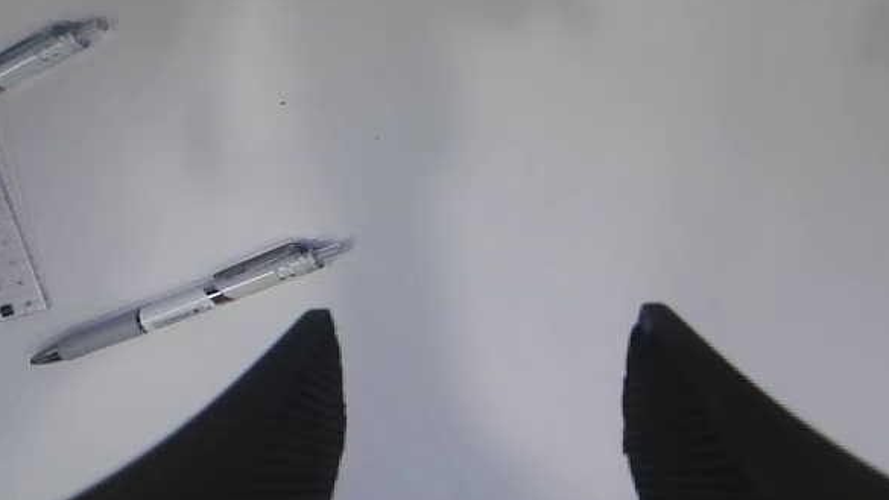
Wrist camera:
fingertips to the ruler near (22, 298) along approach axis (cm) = 19.8
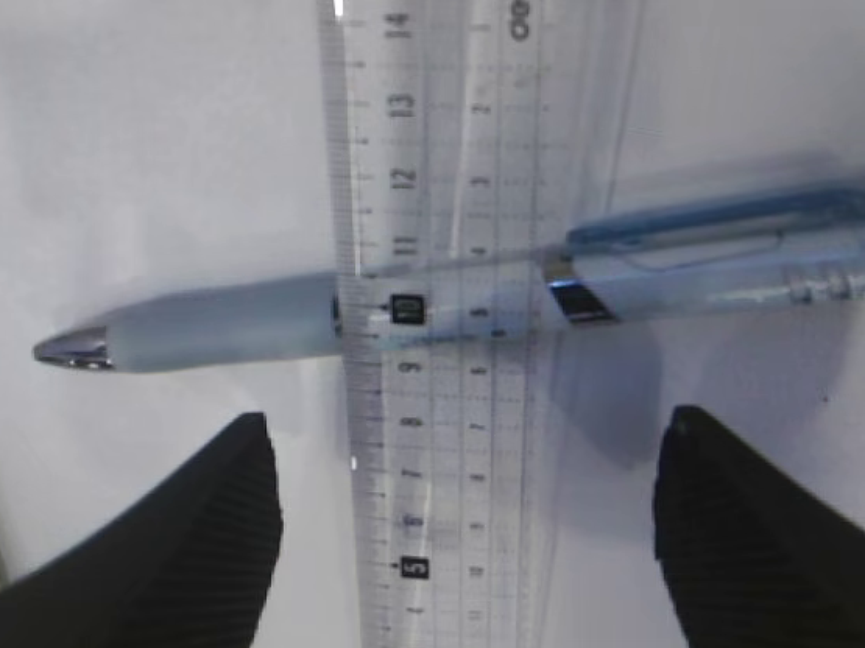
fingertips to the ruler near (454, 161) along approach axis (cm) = 0.8
